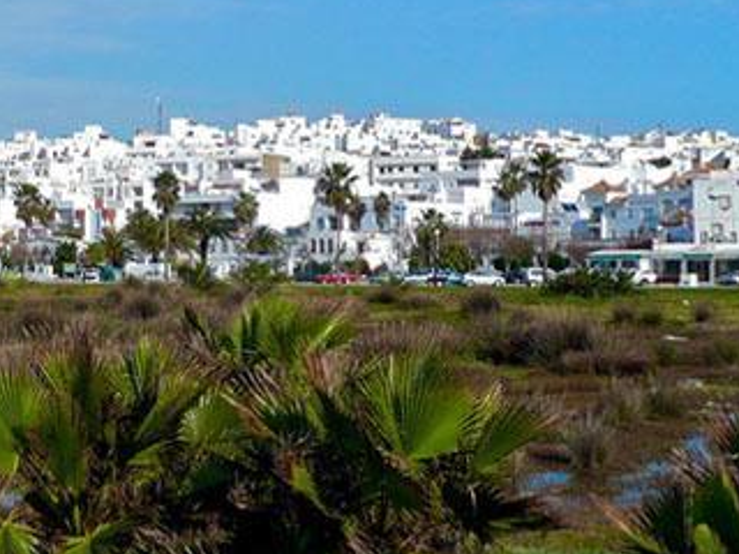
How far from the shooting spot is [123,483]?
12.8m

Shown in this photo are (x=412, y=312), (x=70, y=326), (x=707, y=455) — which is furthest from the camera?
(x=412, y=312)

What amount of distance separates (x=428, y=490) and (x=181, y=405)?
229cm

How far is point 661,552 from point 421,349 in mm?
3035

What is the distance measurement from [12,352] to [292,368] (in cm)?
267

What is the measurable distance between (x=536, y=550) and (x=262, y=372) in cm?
509

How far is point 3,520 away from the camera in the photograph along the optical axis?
496 inches

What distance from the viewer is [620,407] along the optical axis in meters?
31.2

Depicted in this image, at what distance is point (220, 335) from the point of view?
47.8ft

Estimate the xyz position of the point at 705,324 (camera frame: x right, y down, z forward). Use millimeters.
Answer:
(12384, 1721, 60451)

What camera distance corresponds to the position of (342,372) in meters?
12.5

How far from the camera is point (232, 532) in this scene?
12732 mm

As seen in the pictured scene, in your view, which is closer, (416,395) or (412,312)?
(416,395)

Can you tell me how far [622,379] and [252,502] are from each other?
92.2ft

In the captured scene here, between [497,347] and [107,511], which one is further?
[497,347]

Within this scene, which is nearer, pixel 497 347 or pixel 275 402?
pixel 275 402

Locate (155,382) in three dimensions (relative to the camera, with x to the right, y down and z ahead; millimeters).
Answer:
(-1782, 876, 13342)

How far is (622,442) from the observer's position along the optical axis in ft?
90.8

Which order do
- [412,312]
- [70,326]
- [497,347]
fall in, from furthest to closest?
1. [412,312]
2. [497,347]
3. [70,326]

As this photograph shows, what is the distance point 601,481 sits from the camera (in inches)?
923

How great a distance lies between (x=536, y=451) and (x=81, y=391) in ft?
49.0

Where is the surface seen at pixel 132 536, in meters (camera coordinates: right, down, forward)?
(-1.85, 2.02, 12.54)

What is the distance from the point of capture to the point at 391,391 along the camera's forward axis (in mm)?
11878
